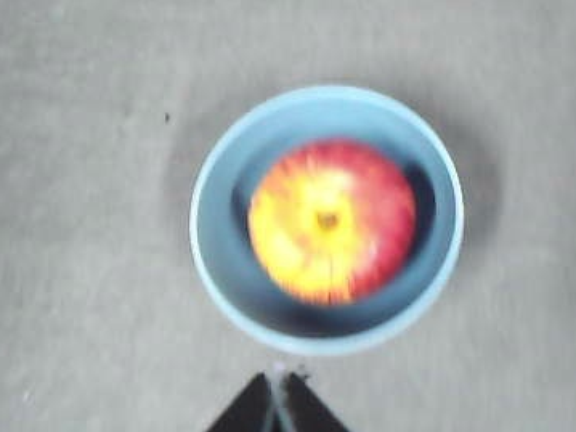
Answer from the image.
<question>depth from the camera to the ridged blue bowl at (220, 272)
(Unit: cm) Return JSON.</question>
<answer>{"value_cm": 33.0}</answer>
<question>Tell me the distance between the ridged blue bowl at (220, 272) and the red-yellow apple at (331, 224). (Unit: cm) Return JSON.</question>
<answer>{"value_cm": 5.7}</answer>
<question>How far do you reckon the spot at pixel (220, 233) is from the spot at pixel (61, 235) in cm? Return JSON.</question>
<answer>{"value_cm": 11.2}</answer>
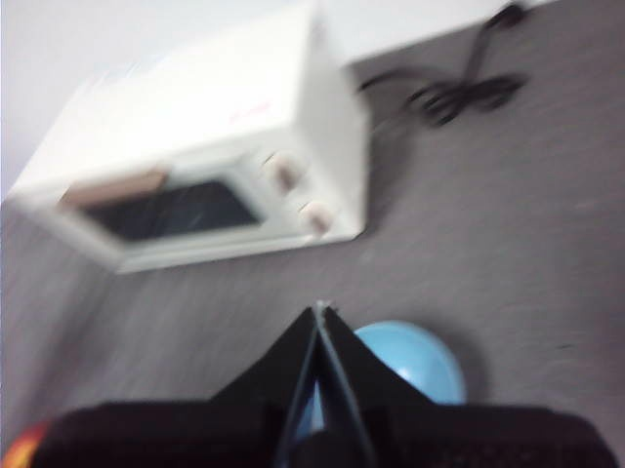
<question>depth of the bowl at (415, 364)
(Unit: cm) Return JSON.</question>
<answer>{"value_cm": 39.0}</answer>
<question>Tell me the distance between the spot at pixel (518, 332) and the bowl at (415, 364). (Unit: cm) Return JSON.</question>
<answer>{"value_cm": 9.8}</answer>
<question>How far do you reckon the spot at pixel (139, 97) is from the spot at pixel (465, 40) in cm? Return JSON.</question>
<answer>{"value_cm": 48.0}</answer>
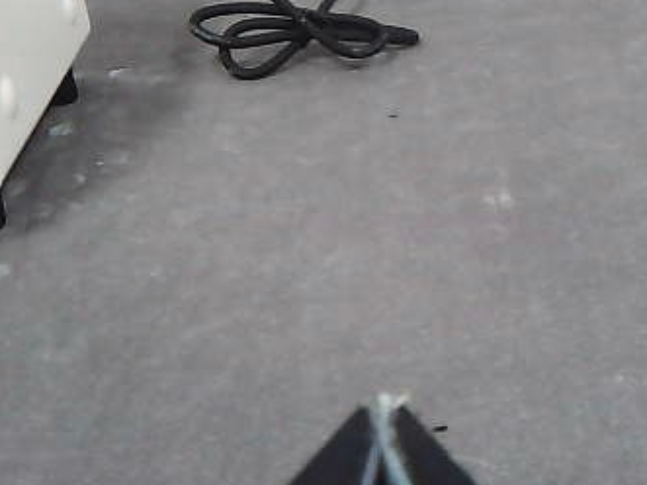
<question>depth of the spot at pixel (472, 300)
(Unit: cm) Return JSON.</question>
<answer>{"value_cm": 35.1}</answer>
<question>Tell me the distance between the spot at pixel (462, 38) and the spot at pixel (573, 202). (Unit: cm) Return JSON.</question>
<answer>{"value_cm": 22.5}</answer>
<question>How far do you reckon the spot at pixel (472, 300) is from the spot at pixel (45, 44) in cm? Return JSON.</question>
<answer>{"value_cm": 26.3}</answer>
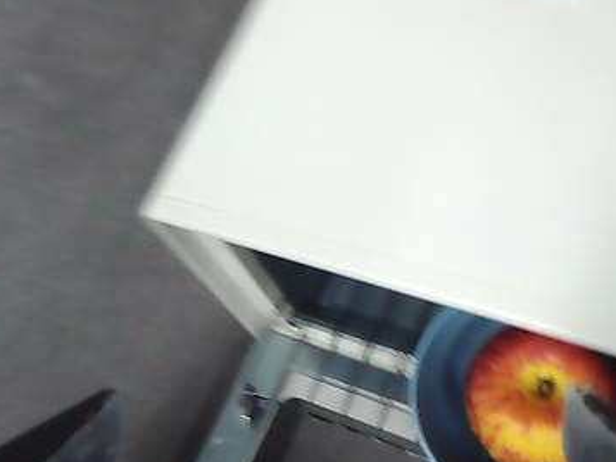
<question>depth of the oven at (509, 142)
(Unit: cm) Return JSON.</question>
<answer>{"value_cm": 34.7}</answer>
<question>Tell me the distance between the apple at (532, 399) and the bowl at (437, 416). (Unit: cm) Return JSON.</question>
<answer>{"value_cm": 5.0}</answer>
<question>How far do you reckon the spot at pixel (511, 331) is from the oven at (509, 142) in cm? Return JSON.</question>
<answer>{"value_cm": 8.8}</answer>
